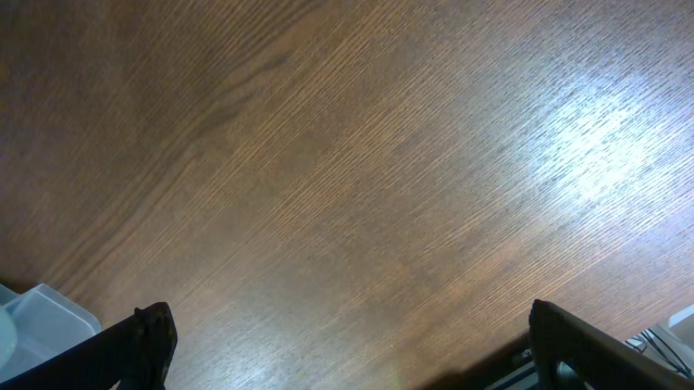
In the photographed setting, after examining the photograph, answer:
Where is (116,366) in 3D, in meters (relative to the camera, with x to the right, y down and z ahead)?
(-0.048, 0.036, 0.072)

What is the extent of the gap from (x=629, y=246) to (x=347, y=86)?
0.258 m

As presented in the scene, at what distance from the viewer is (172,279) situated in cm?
31.3

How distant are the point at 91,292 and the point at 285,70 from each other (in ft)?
0.898

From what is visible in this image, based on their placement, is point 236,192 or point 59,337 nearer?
point 236,192

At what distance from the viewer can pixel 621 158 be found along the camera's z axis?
10.11 inches

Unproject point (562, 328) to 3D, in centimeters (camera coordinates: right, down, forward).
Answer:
(4.9, 3.1, 8.1)

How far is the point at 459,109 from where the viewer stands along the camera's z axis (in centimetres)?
24.8

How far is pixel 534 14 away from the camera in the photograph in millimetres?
224

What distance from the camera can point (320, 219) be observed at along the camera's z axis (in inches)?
11.23

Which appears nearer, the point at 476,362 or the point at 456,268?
the point at 456,268

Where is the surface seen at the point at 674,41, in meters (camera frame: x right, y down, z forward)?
(0.211, -0.099, 0.227)

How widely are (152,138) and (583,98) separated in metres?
0.312

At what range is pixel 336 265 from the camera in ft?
0.987

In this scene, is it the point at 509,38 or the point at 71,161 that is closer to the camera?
the point at 509,38

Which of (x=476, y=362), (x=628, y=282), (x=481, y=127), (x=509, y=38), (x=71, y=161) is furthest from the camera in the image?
(x=476, y=362)

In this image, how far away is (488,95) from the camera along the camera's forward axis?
244 mm

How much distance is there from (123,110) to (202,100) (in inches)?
2.43

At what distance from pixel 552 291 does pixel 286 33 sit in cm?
29.7

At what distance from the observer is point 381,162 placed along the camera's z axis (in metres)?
0.265

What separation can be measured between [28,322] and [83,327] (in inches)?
1.58

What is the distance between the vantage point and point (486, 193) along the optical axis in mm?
271

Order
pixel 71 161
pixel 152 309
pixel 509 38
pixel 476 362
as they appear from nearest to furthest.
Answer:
1. pixel 152 309
2. pixel 509 38
3. pixel 71 161
4. pixel 476 362
